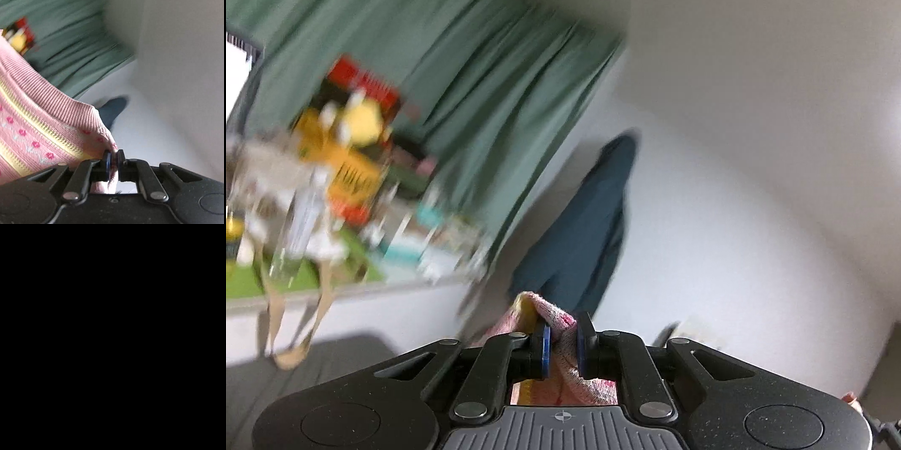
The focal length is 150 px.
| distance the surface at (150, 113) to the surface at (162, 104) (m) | 0.20 |
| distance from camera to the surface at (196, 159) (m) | 1.65 |
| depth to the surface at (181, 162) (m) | 1.64 |
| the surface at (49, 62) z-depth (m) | 1.59 |
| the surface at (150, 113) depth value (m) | 1.88 |
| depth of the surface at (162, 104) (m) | 1.78 |
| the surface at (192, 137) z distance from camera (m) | 1.65 |
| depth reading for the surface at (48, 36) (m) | 1.34 |
